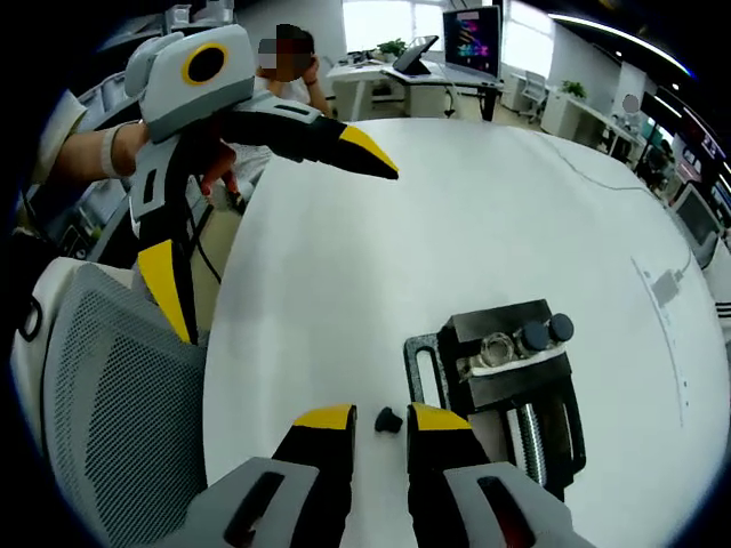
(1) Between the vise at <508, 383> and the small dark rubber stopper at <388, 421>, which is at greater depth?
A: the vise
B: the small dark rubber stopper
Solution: B
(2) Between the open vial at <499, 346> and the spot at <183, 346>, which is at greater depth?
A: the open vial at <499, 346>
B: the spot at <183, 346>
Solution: B
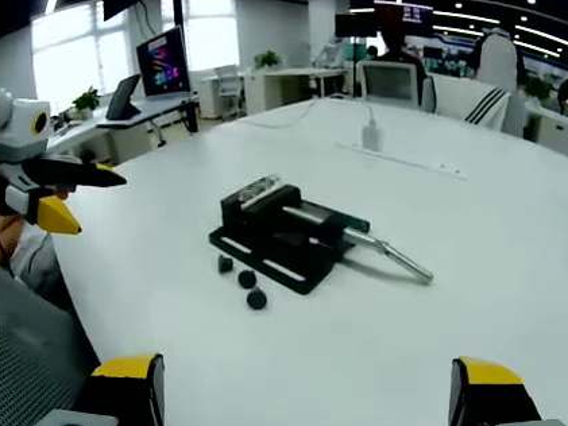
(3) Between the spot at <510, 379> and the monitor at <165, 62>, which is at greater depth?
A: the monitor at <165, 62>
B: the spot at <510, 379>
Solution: A
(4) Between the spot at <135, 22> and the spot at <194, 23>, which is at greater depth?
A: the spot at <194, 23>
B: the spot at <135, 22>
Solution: A
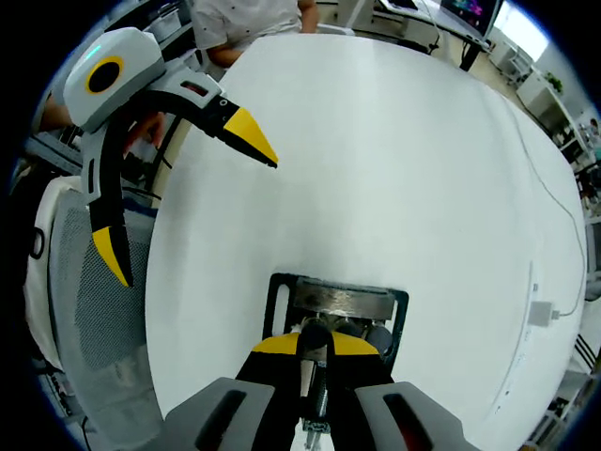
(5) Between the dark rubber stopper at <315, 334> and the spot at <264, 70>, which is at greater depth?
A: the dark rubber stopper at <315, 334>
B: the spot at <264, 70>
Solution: B
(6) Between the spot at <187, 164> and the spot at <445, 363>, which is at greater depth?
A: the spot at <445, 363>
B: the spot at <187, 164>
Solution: B
